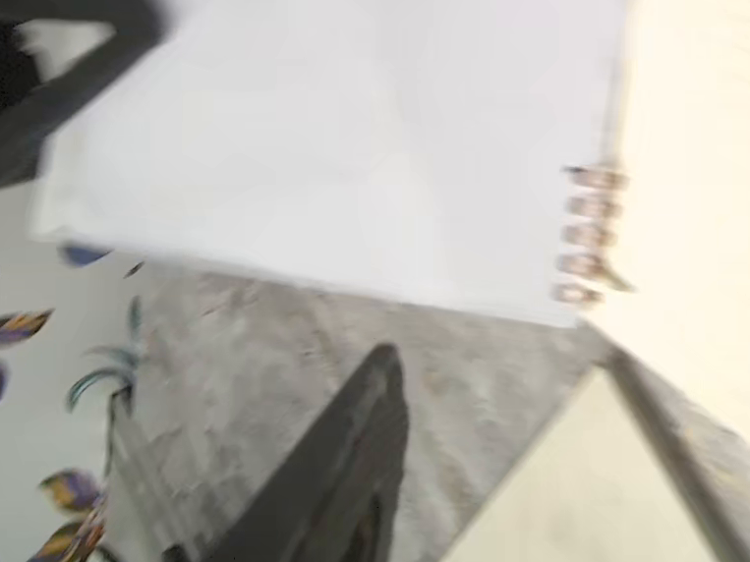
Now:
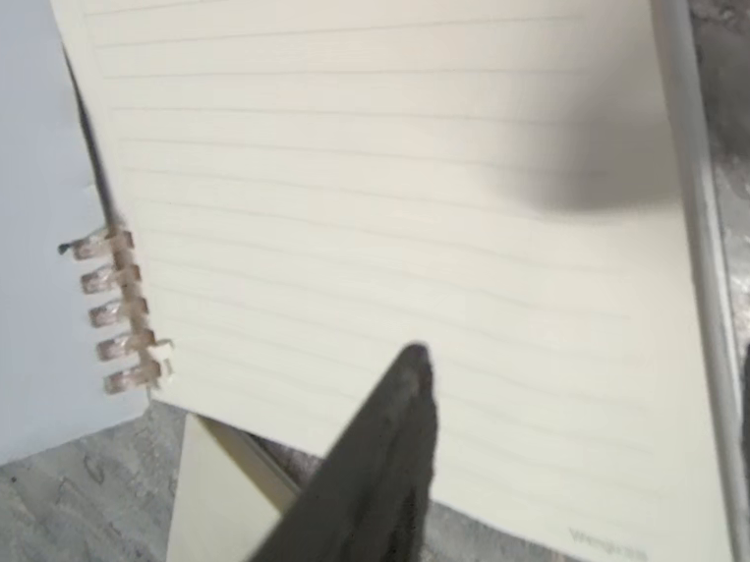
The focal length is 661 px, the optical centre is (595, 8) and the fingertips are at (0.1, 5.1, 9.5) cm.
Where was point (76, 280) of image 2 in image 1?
[565, 198]
